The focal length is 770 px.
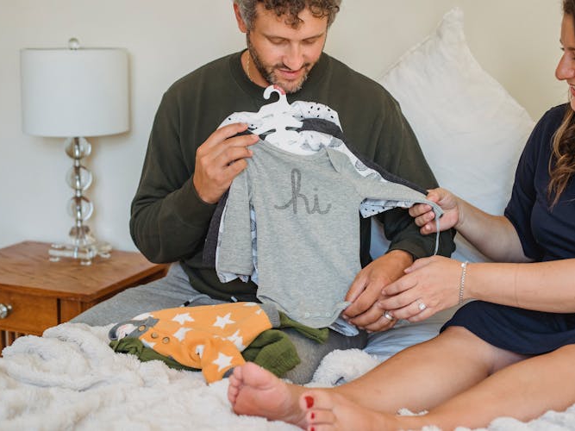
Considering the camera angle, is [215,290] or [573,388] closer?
[573,388]

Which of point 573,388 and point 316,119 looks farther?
point 316,119

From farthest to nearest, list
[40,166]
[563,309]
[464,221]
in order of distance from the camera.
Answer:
[40,166], [464,221], [563,309]

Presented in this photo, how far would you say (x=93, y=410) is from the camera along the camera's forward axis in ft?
4.03

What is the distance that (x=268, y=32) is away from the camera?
5.26 feet

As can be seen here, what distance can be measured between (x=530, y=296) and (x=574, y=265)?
0.32ft

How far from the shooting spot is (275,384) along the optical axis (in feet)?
3.84

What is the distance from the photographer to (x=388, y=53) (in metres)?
2.28

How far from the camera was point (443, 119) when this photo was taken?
1.97 metres

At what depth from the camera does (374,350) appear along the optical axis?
167 centimetres

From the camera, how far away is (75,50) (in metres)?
2.26

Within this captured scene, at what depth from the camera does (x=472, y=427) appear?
4.01 ft

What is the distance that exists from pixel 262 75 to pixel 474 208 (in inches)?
22.4

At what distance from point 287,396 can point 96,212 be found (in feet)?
5.28

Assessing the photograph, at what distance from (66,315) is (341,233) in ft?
3.06

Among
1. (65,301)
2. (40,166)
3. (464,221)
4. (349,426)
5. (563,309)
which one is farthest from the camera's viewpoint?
(40,166)

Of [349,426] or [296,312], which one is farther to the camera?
[296,312]

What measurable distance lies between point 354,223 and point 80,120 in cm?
101

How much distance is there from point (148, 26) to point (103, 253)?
74 cm

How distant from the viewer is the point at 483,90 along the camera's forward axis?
1.97 metres

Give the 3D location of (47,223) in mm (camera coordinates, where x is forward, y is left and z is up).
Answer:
(2699, 836, -29)

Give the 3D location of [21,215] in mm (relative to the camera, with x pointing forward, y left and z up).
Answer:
(2725, 939, -2)

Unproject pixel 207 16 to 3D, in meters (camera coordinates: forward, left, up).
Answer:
(2.39, 0.25, 0.62)
